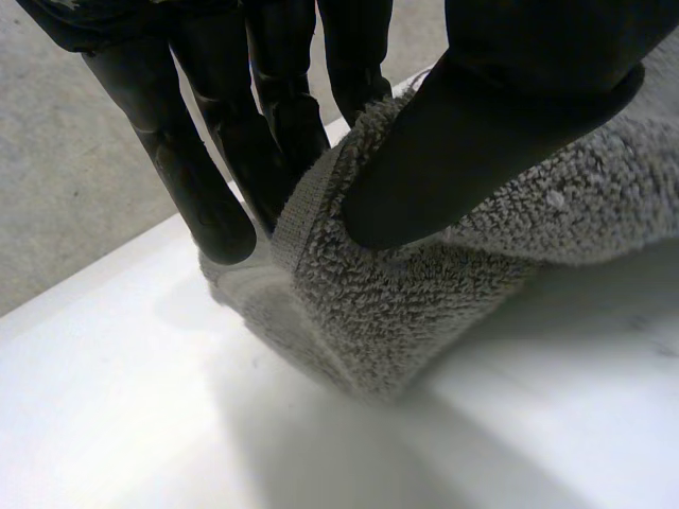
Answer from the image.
Where along the depth axis is the point at (183, 275), counting from the camera? Roughly is fine.
approximately 423 millimetres
Between the point at (290, 473) and the point at (31, 25), which is further from where the shot was taken?
the point at (31, 25)
Distance from the point at (31, 25) to the point at (93, 107)? Roughly is fine.
approximately 116 millimetres
Camera-to-point at (31, 266) range? Roughly is fine.
approximately 612 millimetres
how far away is the point at (40, 245) from the camera in this shot
Roughly is fine.
approximately 611 millimetres
